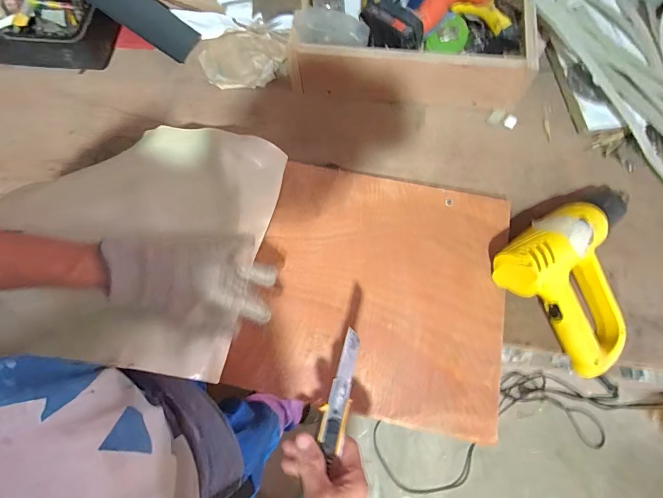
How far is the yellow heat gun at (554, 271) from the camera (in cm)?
47.8
